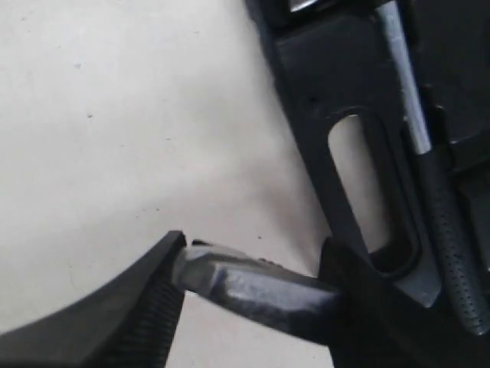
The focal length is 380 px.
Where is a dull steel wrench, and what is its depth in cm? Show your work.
Position in the image: (245, 287)
Endpoints: (174, 261), (340, 320)
Apparent span = √((340 − 174)² + (320 − 261)²) = 176 px
Actual span ≈ 4.3 cm
Depth = focal length × actual span / apparent span = 380 × 4.3 / 176 = 9.3 cm
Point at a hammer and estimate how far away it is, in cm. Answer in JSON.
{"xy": [410, 114], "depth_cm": 19.5}
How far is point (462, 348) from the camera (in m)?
0.062
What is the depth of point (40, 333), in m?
0.061
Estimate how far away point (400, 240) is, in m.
0.223
